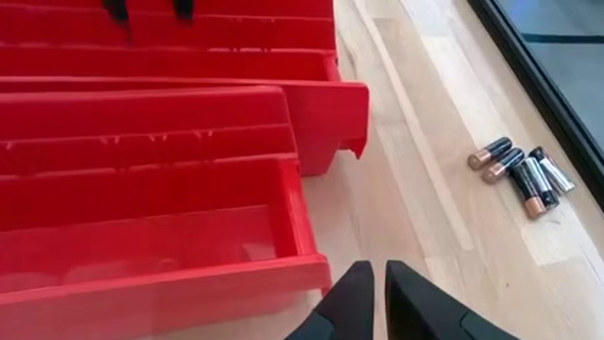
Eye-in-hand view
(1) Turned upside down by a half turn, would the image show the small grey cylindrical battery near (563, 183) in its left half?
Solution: yes
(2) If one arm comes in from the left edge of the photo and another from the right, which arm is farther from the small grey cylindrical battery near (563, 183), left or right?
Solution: left
